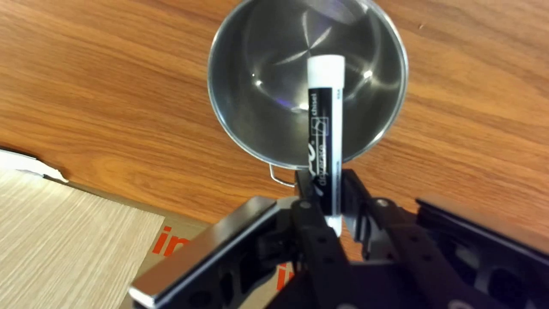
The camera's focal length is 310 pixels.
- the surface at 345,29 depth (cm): 19.8
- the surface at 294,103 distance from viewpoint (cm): 22.9
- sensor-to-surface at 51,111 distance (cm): 27.0
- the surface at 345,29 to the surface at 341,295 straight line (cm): 17.0
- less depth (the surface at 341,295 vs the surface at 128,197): surface at 341,295
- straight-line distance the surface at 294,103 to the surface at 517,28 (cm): 14.2
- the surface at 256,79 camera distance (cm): 22.6
